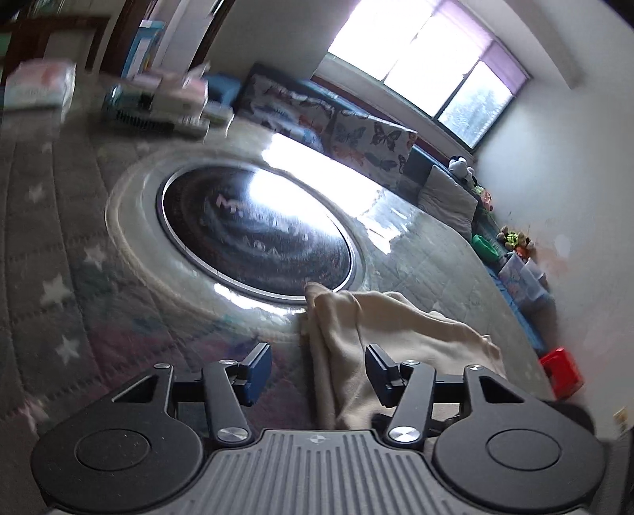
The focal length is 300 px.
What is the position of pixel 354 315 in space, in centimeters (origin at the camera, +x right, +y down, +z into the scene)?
(2.9, 3.1, 24.6)

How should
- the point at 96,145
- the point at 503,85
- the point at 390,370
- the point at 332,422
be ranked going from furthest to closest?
1. the point at 503,85
2. the point at 96,145
3. the point at 332,422
4. the point at 390,370

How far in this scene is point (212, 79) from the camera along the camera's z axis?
120.8cm

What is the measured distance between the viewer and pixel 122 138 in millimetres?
287

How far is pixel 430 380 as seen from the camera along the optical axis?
88 mm

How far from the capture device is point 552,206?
6.222 ft

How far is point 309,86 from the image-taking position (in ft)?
5.612

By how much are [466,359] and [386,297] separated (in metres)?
0.126

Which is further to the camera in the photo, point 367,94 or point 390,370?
point 367,94

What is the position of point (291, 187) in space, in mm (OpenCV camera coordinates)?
(-42, -137, 424)

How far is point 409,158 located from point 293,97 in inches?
39.94

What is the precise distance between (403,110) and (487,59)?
1.253 m

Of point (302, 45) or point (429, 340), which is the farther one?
point (302, 45)

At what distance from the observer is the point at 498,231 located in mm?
2279

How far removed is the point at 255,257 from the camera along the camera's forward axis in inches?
10.89

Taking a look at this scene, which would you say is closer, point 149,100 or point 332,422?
point 332,422

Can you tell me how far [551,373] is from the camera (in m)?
1.346

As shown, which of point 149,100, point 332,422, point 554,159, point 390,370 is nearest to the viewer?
point 390,370

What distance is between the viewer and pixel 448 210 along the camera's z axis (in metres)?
2.222

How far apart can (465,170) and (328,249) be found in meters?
2.493

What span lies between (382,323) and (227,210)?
199mm

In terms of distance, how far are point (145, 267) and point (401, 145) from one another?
6.951 feet

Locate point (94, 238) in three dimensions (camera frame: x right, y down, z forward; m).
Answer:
(-0.177, -0.033, 0.181)
